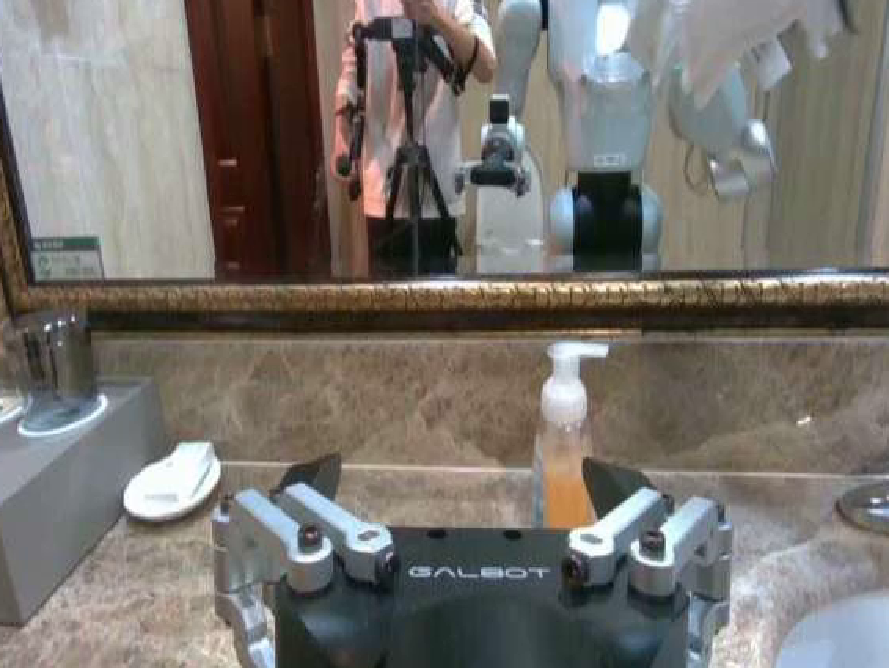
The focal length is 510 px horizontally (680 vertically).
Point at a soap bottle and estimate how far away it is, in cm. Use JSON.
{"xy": [566, 445], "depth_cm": 46.8}
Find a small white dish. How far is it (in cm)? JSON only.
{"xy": [175, 481], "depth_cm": 55.6}
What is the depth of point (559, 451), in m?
0.469
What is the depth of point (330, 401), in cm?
59.1
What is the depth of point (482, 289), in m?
0.527
